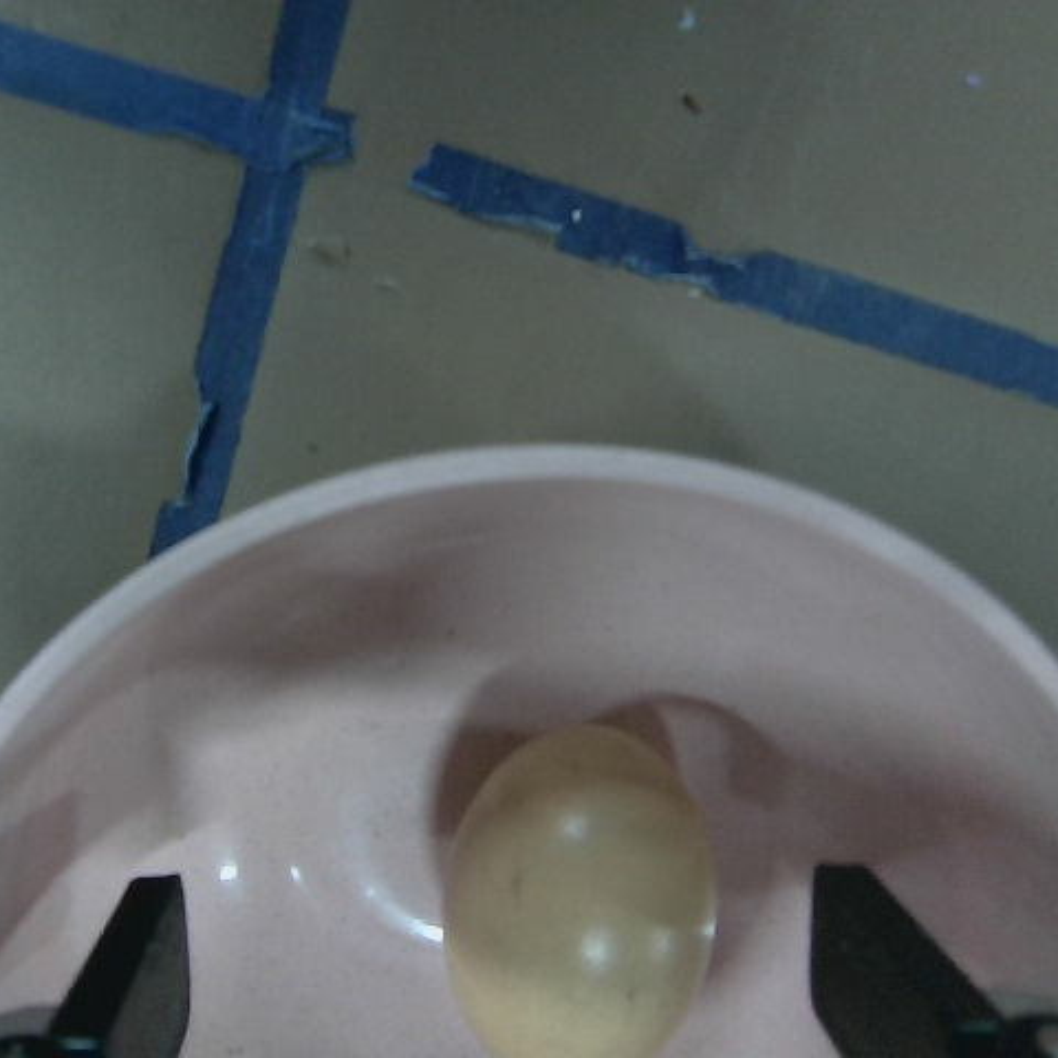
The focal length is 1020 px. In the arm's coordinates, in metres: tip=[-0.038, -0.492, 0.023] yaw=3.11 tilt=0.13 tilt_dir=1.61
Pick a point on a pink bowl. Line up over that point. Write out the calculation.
Pink bowl: pixel (250, 660)
Where the gripper would land: (490, 898)
Error right in the picture ≈ -0.038 m
Error up in the picture ≈ 0.036 m
Picture right, in the arm's axes = (cos(yaw), sin(yaw)) = (cos(3.11), sin(3.11)) = (-1.000, 0.032)
Picture up, in the arm's axes = (-sin(yaw), cos(yaw)) = (-0.032, -1.000)
Move = error right × picture right + error up × picture up = -0.038 × (-1.000, 0.032) + 0.036 × (-0.032, -1.000) = (0.037, -0.037) m
Goal = tip + move = (-0.038, -0.492) + (0.037, -0.037) = (-0.001, -0.529) m
Distance to move = √(0.037² + (-0.037)²) = 0.052 m
Lined up before the move (within 0.02 m)? 0.052 ≥ 0.02, so no
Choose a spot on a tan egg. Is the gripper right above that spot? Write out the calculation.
Tan egg: pixel (583, 891)
Where the gripper would land: (490, 898)
Error right in the picture ≈ 0.013 m
Error up in the picture ≈ 0.007 m
Picture right, in the arm's axes = (cos(yaw), sin(yaw)) = (cos(3.11), sin(3.11)) = (-1.000, 0.032)
Picture up, in the arm's axes = (-sin(yaw), cos(yaw)) = (-0.032, -1.000)
Move = error right × picture right + error up × picture up = 0.013 × (-1.000, 0.032) + 0.007 × (-0.032, -1.000) = (-0.013, -0.007) m
Goal = tip + move = (-0.038, -0.492) + (-0.013, -0.007) = (-0.051, -0.499) m
Distance to move = √((-0.013)² + (-0.007)²) = 0.015 m
Lined up (within 0.02 m)? 0.015 < 0.02, so yes
